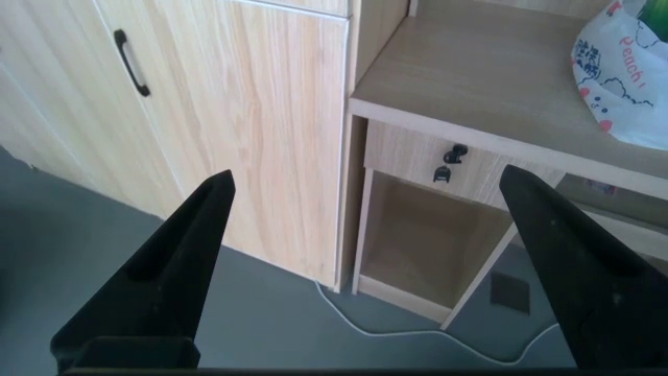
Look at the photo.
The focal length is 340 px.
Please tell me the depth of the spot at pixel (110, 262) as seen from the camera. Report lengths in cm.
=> 101.5 cm.
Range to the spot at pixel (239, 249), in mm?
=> 972 mm.
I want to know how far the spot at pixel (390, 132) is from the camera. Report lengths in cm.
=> 51.0 cm.
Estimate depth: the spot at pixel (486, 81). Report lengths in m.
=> 0.521 m.
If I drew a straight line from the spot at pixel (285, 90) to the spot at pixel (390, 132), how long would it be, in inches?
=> 6.7 in.
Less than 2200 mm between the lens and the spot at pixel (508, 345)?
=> Yes.
